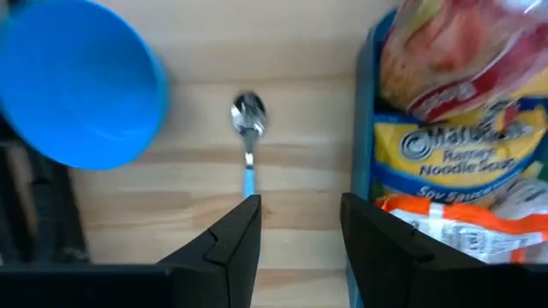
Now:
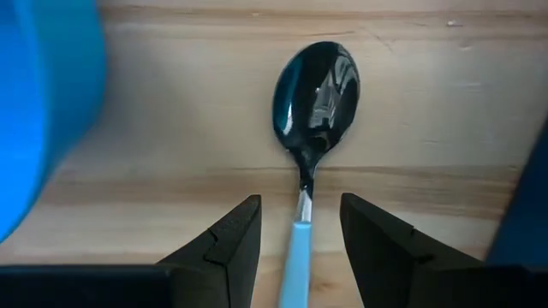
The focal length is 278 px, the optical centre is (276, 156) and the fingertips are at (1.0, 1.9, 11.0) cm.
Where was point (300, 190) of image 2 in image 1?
[246, 154]
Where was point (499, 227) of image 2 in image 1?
[351, 176]
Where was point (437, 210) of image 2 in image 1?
[316, 167]
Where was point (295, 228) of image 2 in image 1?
[246, 173]
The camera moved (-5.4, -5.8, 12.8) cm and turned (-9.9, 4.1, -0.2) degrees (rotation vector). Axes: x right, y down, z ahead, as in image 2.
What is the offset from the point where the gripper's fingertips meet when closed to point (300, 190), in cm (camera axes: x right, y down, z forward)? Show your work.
Match in image 1: (246, 154)
Lens distortion: small
With the camera's turn undone = (246, 154) rotated by (9.9, -4.1, 0.2) degrees = (225, 105)
Parallax in y = 105 − 190 = -85 px
Pixels from centre = 105 − 156 = -51 px
Depth = (focal length × move down − pixels from centre × move ahead) ÷ parallax = (278 × (-5.8) − (-51) × 12.8) ÷ (-85) = (-1612.4 − (-652.8)) ÷ (-85) = -959.6 ÷ (-85) = 11.3 cm
Right of the camera = (x − centre x) × depth ÷ focal length = (300 − 276) × 11.3 ÷ 278 = 1.0 cm
Down from the camera = (y − centre y) × depth ÷ focal length = (190 − 156) × 11.3 ÷ 278 = 1.4 cm
Offset = (right, down, depth) − fingertips = (1.0, 1.4, 11.3) − (1.0, 1.9, 11.0) = (0.0, -0.5, 0.3) cm
Between the fingers? maybe
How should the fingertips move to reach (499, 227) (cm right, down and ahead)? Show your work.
Match in image 1: (351, 176)
Lens distortion: small
With the camera's turn undone = (351, 176) rotated by (9.9, -4.1, 0.2) degrees = (330, 128)
Parallax in x = 330 − 499 = -169 px
Pixels from centre = 330 − 276 = 54 px
Depth = (focal length × move right − pixels from centre × move ahead) ÷ parallax = (278 × (-5.4) − 54 × 12.8) ÷ (-169) = (-1501.2 − 691.2) ÷ (-169) = -2192.4 ÷ (-169) = 13.0 cm
Right of the camera ≈ 10.6 cm
Down from the camera ≈ 3.3 cm
Offset = (right, down, depth) − fingertips = (10.6, 3.3, 13.0) − (1.0, 1.9, 11.0) = (9.6, 1.4, 2.0) cm
Between the fingers? no
